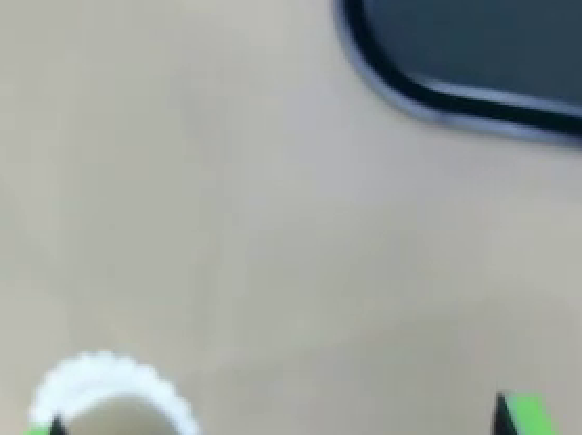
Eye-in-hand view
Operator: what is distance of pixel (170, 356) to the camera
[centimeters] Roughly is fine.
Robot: 38 centimeters.
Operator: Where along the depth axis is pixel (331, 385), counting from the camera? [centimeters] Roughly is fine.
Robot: 37 centimeters.
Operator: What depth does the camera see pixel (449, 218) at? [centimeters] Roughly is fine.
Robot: 35 centimeters.
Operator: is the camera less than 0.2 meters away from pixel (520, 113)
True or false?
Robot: False.
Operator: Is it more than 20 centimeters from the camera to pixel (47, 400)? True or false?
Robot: True.
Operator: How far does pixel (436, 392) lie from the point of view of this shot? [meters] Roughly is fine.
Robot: 0.36 meters.
